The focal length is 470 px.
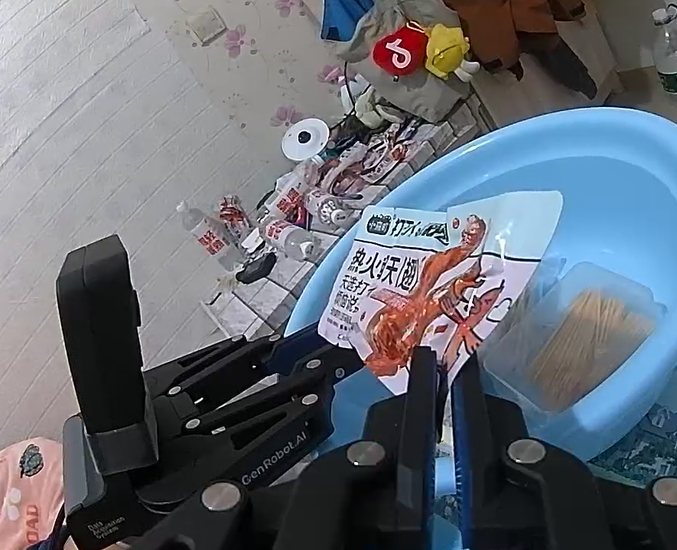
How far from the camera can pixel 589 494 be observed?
6.2 cm

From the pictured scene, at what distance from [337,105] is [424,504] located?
141.3 cm

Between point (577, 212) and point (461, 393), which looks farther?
point (577, 212)

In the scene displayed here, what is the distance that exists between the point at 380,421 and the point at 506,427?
2.6 cm

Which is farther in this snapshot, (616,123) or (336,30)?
(336,30)

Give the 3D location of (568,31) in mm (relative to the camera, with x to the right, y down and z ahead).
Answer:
(681, -751, 1167)

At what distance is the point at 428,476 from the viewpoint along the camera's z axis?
0.080 metres

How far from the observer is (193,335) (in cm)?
130.2

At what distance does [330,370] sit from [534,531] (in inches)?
6.01

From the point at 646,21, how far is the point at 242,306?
152.8 cm

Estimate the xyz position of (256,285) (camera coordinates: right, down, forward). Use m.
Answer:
(-0.190, 0.026, 1.072)

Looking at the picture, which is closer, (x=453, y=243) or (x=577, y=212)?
(x=453, y=243)

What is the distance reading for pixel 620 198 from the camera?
24.6cm

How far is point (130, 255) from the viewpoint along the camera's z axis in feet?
3.902

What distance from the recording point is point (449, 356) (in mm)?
126

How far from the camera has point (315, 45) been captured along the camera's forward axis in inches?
51.45

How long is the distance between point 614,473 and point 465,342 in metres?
0.141

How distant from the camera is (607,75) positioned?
133.4 cm

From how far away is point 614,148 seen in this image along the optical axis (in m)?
0.237

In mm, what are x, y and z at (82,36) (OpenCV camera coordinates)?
(-733, -602, 1010)

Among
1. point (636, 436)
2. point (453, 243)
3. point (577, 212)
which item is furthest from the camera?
point (577, 212)

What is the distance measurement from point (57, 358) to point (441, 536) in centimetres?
125.1

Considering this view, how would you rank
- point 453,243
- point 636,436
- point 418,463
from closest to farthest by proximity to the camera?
point 418,463
point 453,243
point 636,436
